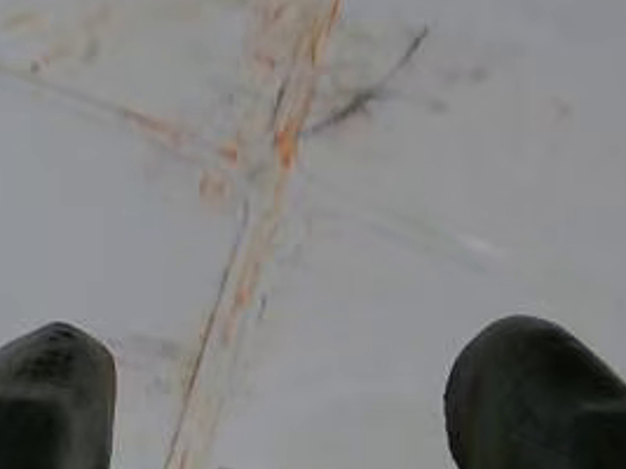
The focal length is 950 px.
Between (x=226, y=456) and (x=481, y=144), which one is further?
(x=481, y=144)

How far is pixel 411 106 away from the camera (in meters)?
0.18

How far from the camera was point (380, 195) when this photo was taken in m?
0.17

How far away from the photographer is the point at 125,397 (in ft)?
0.44

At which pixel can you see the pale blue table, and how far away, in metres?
(573, 109), 0.192 metres

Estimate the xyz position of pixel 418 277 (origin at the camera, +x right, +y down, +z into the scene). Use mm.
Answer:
(17, 7, 159)

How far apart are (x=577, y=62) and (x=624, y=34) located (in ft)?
0.05

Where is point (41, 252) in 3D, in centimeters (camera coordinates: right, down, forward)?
(-4.4, 0.3, 14.9)

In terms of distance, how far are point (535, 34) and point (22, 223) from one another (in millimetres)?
114

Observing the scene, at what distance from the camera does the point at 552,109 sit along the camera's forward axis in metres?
0.19

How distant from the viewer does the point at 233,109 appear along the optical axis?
0.583 feet

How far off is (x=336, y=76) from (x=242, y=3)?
2.7 cm

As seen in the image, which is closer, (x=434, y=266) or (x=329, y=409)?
(x=329, y=409)

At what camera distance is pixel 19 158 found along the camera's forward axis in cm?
16.1

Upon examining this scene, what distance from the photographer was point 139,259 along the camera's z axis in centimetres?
15.2

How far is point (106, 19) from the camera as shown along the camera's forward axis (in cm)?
18.8

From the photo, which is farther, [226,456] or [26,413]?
[226,456]

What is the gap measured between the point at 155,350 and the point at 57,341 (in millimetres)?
43
